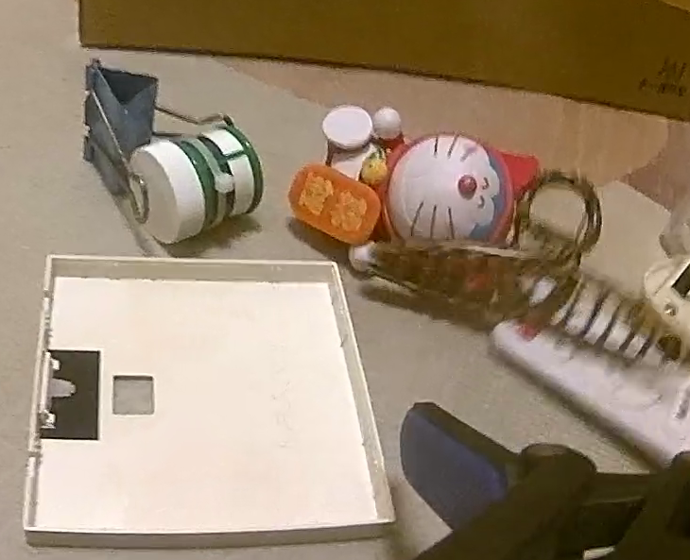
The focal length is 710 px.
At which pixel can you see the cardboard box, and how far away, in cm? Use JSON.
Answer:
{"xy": [385, 7], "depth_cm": 29.3}

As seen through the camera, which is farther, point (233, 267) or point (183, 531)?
point (233, 267)

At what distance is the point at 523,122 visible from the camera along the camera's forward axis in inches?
12.68

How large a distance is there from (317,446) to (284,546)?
0.095ft

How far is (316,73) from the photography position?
307mm

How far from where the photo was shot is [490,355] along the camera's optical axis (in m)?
0.224

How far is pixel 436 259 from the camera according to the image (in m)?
0.213

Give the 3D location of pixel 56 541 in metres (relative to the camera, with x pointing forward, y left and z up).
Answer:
(0.147, 0.064, -0.063)

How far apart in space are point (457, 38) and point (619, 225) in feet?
0.366

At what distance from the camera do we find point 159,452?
0.170m

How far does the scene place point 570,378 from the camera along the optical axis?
0.690 ft

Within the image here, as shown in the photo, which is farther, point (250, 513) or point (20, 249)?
point (20, 249)

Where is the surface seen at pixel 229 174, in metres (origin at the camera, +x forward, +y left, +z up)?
(0.212, 0.035, 0.032)

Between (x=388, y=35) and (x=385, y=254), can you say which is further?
(x=388, y=35)

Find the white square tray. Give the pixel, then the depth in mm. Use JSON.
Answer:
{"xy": [206, 394], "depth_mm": 185}

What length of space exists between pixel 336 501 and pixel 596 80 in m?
0.268

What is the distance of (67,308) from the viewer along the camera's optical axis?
0.192 m

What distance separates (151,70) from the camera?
282 mm

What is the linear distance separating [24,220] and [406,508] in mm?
148
